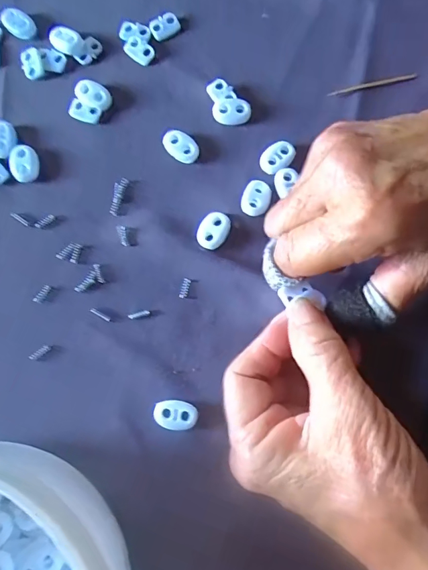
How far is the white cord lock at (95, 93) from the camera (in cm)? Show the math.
Edges: (74, 87), (112, 101)
Actual size ≈ 2.5 cm
Size in the image = √((112 - 74)² + (101 - 87)²) = 40 px
Focal length ≈ 420 px
Depth = focal length · actual size / size in the image = 420 · 2.5 / 40 = 26.2 cm
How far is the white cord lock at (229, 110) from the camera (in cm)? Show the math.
Edges: (212, 112), (251, 112)
Actual size ≈ 2.4 cm
Size in the image = 251 - 212 = 39 px
Depth = focal length · actual size / size in the image = 420 · 2.4 / 39 = 25.8 cm
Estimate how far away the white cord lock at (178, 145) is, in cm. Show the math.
Edges: (164, 134), (197, 159)
Actual size ≈ 2.5 cm
Size in the image = √((197 - 164)² + (159 - 134)²) = 41 px
Depth = focal length · actual size / size in the image = 420 · 2.5 / 41 = 25.6 cm
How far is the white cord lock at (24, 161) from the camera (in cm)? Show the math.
Edges: (24, 144), (24, 183)
Actual size ≈ 2.3 cm
Size in the image = 183 - 144 = 39 px
Depth = focal length · actual size / size in the image = 420 · 2.3 / 39 = 24.8 cm
